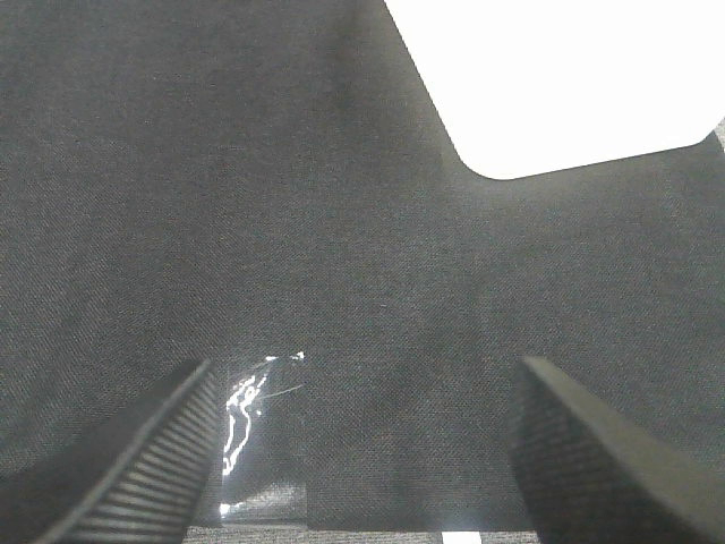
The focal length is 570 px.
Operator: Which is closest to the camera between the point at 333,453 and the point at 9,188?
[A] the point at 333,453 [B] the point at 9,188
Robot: A
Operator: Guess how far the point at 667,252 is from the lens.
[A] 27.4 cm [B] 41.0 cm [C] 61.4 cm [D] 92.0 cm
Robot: B
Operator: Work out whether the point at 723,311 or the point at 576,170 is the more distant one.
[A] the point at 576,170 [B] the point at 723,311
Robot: A
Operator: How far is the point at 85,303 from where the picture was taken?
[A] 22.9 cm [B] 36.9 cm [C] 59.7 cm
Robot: B
